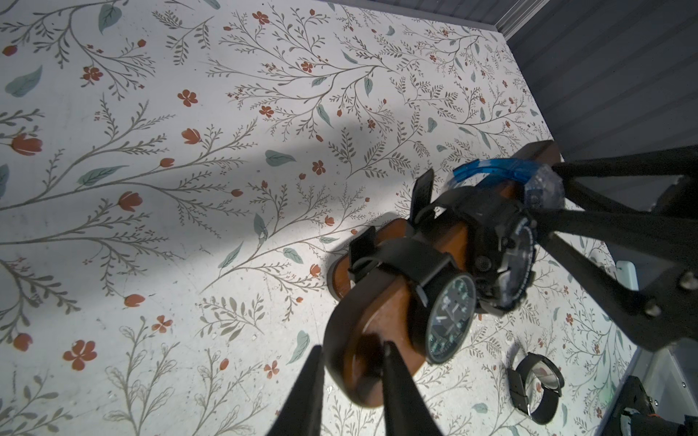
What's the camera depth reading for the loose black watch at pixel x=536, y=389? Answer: Around 33.7 cm
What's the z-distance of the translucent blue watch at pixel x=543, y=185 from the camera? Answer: Around 15.0 cm
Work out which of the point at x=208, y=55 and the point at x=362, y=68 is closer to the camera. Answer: The point at x=208, y=55
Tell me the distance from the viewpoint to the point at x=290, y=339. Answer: Around 22.1 cm
